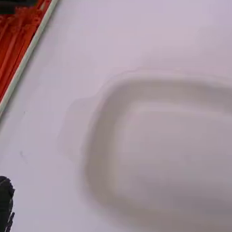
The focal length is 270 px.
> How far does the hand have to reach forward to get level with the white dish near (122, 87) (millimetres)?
174mm
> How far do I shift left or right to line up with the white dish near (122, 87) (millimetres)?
left 16mm
